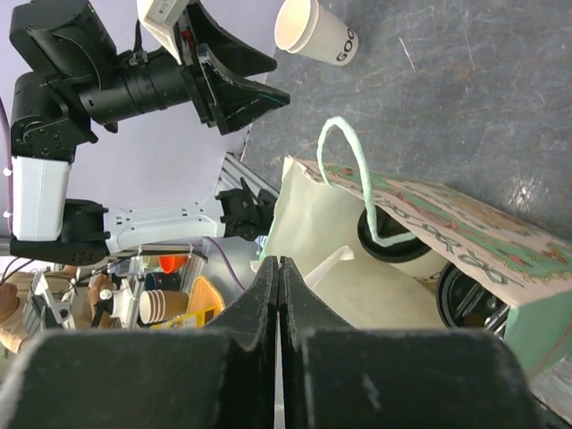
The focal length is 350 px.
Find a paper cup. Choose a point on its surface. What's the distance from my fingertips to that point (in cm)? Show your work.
Where the fingertips would meet: pixel (279, 264), depth ≈ 14.9 cm
Paper cup: pixel (308, 30), depth ≈ 52.8 cm
Forward = object depth − fingertip depth = 52.8 − 14.9 = 37.9 cm
Right of the fingertips ≈ 3.9 cm
Down from the fingertips ≈ -30.1 cm
Total distance = √(forward² + right² + down²) = √(37.9² + 3.9² + (-30.1)²) = 48.6 cm
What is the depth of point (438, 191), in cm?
36.4
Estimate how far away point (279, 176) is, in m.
0.757
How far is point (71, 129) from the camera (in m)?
0.349
